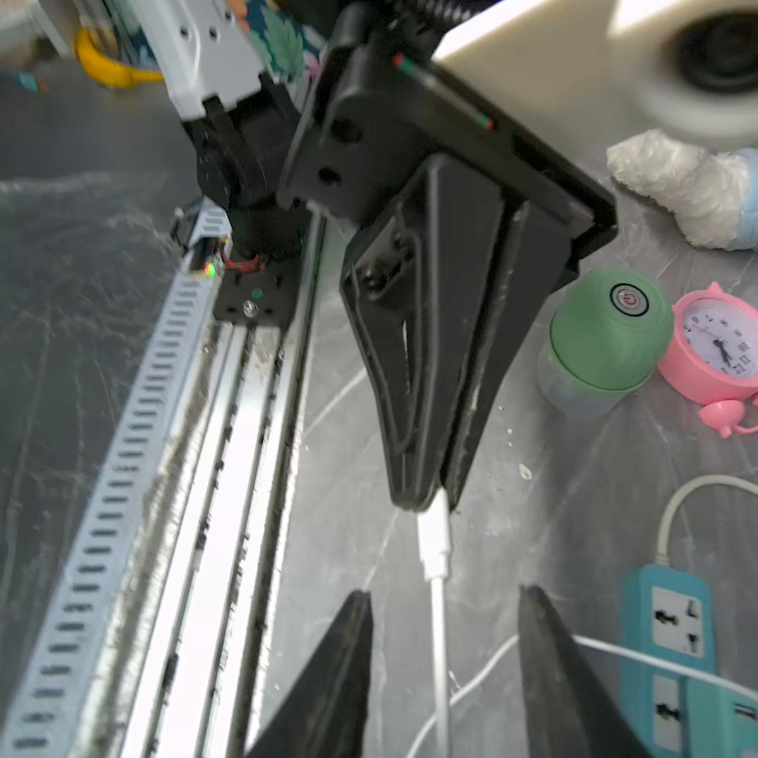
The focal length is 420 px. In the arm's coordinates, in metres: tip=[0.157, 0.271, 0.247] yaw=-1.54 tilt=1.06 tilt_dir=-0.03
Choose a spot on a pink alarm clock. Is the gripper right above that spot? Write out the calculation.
Pink alarm clock: at (721, 354)
Where the gripper would land: (398, 655)
Gap right in the image ≈ 0.294 m
Gap up in the image ≈ 0.229 m
Image right, in the arm's axes = (cos(yaw), sin(yaw)) = (cos(-1.54), sin(-1.54)) = (0.031, -1.000)
Image up, in the arm's axes = (-sin(yaw), cos(yaw)) = (1.000, 0.031)
Move = gap right · image right + gap up · image up = 0.294 · (0.031, -1.000) + 0.229 · (1.000, 0.031) = (0.238, -0.287) m
Target = tip + move = (0.157, 0.271) + (0.238, -0.287) = (0.395, -0.016) m
Length of the move = √(0.238² + (-0.287)²) = 0.373 m
Lined up (within 0.02 m)? 0.373 ≥ 0.02, so no
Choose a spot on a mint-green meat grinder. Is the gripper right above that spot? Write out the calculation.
Mint-green meat grinder: at (604, 335)
Where the gripper would land: (398, 655)
Gap right in the image ≈ 0.136 m
Gap up in the image ≈ 0.181 m
Image right, in the arm's axes = (cos(yaw), sin(yaw)) = (cos(-1.54), sin(-1.54)) = (0.031, -1.000)
Image up, in the arm's axes = (-sin(yaw), cos(yaw)) = (1.000, 0.031)
Move = gap right · image right + gap up · image up = 0.136 · (0.031, -1.000) + 0.181 · (1.000, 0.031) = (0.185, -0.130) m
Target = tip + move = (0.157, 0.271) + (0.185, -0.130) = (0.342, 0.141) m
Length of the move = √(0.185² + (-0.130)²) = 0.226 m
Lined up (within 0.02 m)? 0.226 ≥ 0.02, so no
